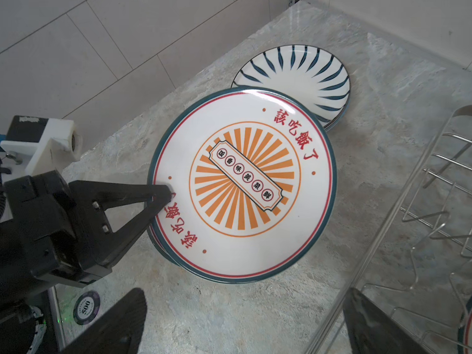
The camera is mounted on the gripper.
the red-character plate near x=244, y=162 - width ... 6.2 inches
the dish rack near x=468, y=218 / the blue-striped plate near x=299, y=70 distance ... 12.5 inches
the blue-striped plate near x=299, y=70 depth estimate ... 15.4 inches
